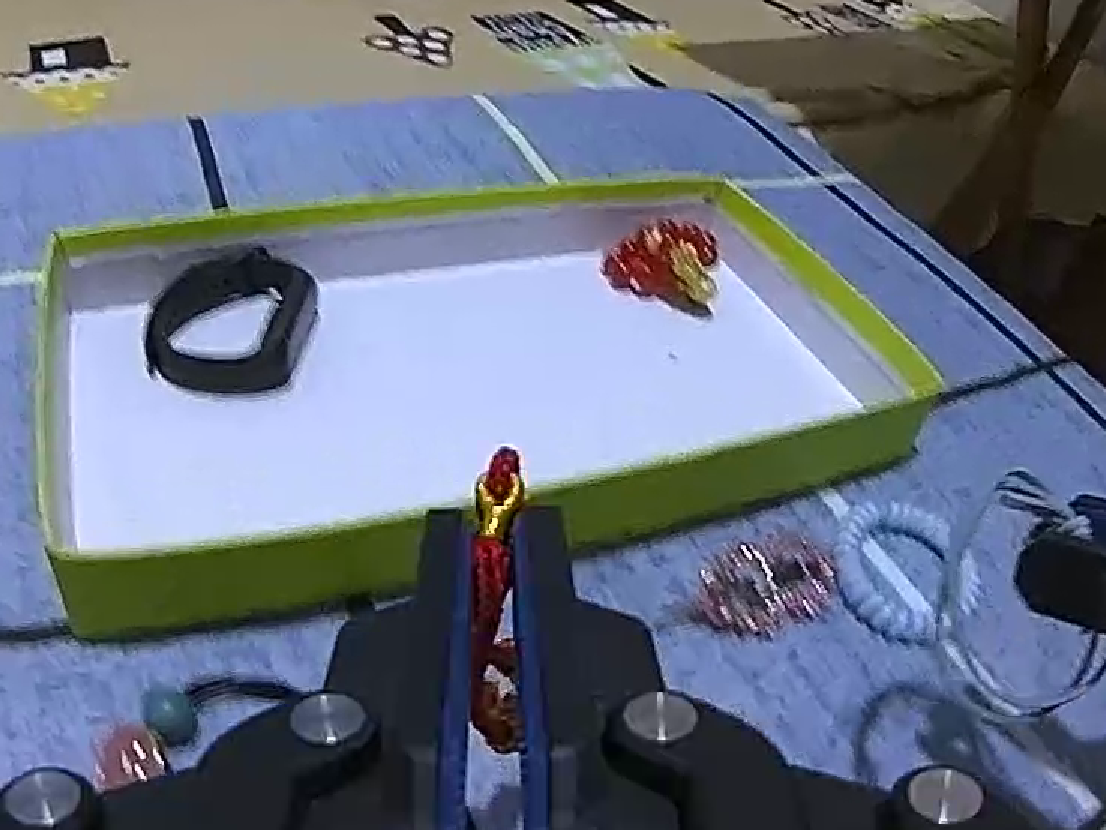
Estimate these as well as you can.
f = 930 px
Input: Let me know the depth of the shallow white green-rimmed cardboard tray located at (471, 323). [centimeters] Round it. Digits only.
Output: 34
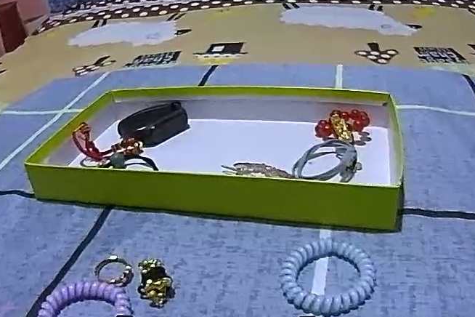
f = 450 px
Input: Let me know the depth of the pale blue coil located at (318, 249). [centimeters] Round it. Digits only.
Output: 26
